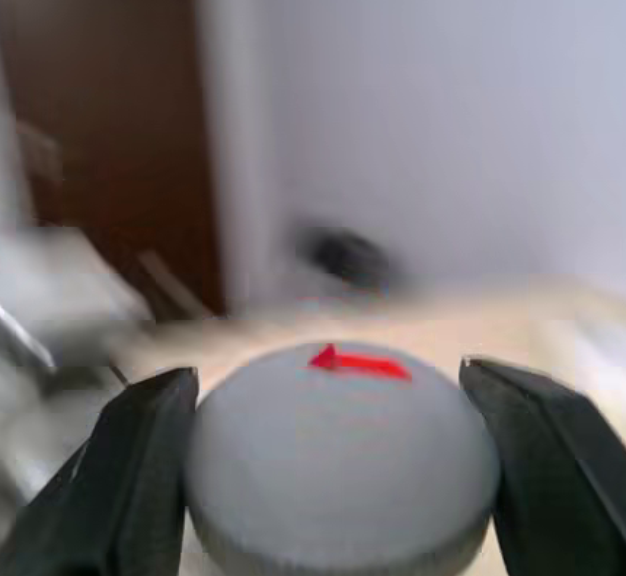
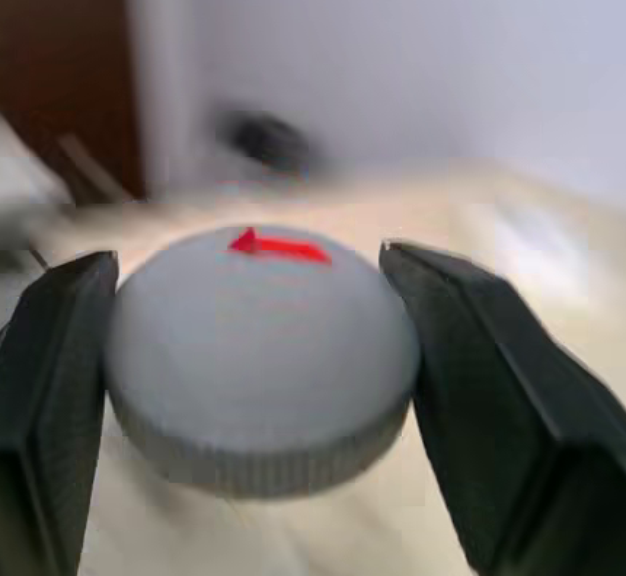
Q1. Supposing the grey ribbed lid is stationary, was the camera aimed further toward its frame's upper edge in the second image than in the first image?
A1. no

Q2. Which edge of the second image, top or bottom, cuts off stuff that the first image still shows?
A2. top

